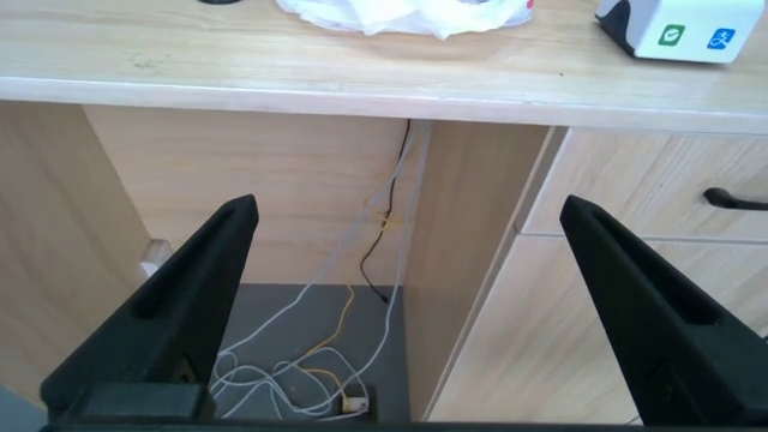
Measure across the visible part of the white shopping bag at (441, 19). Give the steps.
True size ≈ 22.7 cm
Endpoints: (305, 19), (528, 19)
Size in the image = 528 - 305 = 223 px
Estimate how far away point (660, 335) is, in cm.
8.8
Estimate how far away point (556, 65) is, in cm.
36.4
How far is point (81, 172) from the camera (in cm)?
88.5
